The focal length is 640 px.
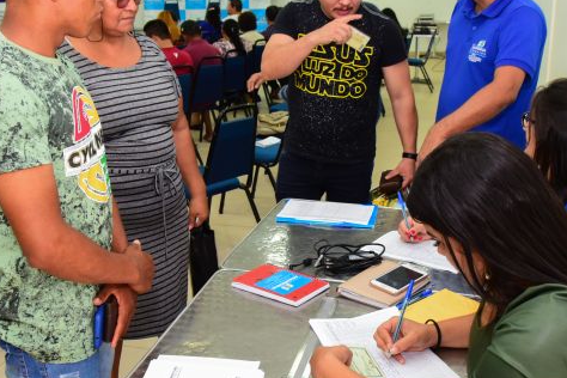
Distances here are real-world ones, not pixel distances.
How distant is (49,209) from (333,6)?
4.80 ft

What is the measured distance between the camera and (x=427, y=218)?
3.29 feet

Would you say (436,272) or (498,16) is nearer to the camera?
(436,272)

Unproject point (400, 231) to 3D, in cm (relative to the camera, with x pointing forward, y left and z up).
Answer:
(185, -34, -12)

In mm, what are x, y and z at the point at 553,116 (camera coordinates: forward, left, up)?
(1519, -647, 173)

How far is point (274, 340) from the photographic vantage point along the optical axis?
1.35m

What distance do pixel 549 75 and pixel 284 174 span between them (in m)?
2.37

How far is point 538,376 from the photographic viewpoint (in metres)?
0.87

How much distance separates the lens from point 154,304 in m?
1.97

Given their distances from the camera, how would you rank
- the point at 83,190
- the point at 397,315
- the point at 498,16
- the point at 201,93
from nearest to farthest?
the point at 83,190 < the point at 397,315 < the point at 498,16 < the point at 201,93

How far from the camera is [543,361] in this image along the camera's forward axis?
87cm

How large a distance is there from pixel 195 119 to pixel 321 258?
5386mm

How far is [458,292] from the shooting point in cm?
155

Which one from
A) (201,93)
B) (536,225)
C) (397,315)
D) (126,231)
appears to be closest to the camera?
(536,225)

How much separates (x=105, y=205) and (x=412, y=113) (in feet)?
4.70

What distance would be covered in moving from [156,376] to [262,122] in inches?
142

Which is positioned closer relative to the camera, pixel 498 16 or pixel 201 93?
pixel 498 16

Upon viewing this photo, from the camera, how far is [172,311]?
6.63 feet

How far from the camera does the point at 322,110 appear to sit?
2.30 metres

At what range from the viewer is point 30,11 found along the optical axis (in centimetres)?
112

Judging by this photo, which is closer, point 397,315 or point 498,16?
point 397,315

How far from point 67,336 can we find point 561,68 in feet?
10.4

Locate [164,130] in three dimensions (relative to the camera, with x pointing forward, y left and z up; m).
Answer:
(1.88, 0.35, 0.17)
